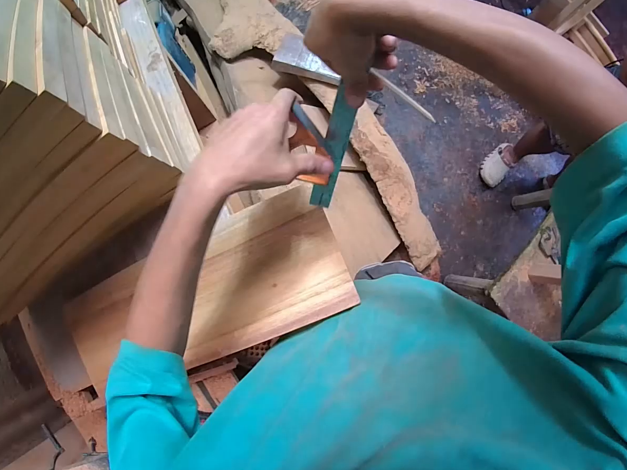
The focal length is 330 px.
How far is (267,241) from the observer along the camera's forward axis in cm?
47.8

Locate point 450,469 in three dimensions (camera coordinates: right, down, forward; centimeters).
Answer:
(9.3, 15.6, 16.3)

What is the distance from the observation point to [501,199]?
136.5 centimetres

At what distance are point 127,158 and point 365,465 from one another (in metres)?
0.39

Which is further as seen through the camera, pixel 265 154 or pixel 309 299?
pixel 309 299

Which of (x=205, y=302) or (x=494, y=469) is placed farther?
(x=205, y=302)

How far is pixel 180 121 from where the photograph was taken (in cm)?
52.6

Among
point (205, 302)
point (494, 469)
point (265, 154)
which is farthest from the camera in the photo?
point (205, 302)

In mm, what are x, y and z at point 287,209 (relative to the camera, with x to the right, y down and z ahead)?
(-39, -38, 483)

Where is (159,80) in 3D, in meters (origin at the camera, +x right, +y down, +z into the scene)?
(-0.298, -0.311, 0.536)

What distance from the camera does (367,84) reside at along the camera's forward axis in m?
0.28

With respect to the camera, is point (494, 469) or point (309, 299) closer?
point (494, 469)

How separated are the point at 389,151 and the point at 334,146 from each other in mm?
827

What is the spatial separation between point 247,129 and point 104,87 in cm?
19.6

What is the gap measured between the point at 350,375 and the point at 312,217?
23.6 cm

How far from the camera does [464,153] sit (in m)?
1.37

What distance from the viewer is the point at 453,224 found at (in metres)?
1.36

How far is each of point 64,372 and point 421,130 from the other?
156.0 cm

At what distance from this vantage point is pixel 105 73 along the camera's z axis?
11.73 inches

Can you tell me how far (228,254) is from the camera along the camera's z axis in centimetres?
47.6

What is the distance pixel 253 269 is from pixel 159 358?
0.713 ft

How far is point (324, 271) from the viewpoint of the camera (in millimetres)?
471

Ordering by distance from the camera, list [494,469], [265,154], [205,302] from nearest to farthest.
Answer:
[494,469], [265,154], [205,302]
